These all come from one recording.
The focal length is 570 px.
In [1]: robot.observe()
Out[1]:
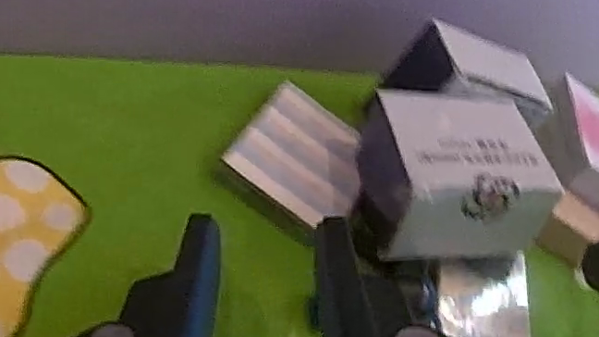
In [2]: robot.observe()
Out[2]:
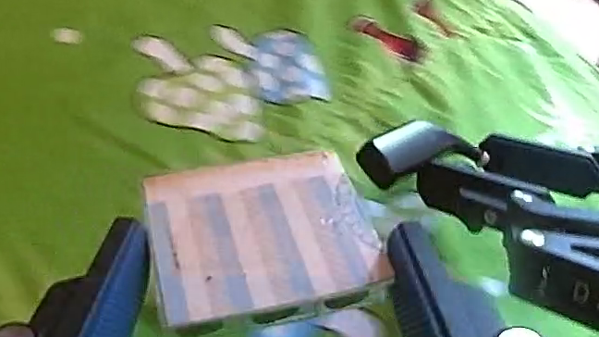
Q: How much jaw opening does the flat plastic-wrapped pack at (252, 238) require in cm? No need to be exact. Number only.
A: 5
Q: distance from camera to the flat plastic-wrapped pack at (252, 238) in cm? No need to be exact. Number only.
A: 12
